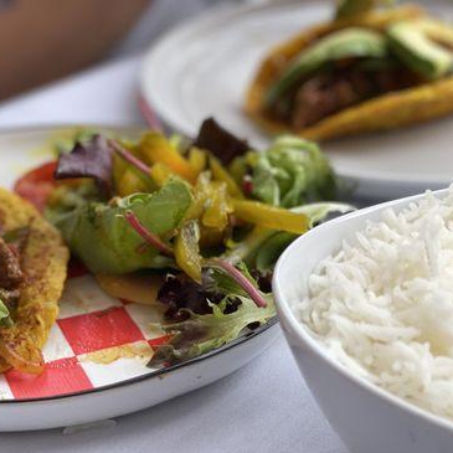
### Camera-to-mixed green salad range? Roughly is fine.
65 cm

### What's the range from the camera to the yellow bell pepper strip @ column 271, row 216? Roughly is fine.
66 cm

### how far is the braised shredded meat @ column 339, row 92 from the mixed green salad @ column 186, row 224 in real life
Roughly is fine.
24 cm

### Tell me how far into the scene the braised shredded meat @ column 339, row 92 sits, measured from the camera. Roughly is fine.
85 cm

### Checking: how far is the yellow corn tortilla shell @ column 35, row 255 from the spot at column 377, row 276? Roughly is fine.
19 cm

### Estimate depth: the green lettuce leaf @ column 116, row 232. Roughly is fine.
65 cm

### How far apart are the green lettuce leaf @ column 116, row 232 and the spot at column 441, row 271 in real space, point to point? Roughly is fine.
18 cm

### does the spot at column 377, row 276 sit closer to the lens than the yellow corn tortilla shell @ column 35, row 255 does
Yes

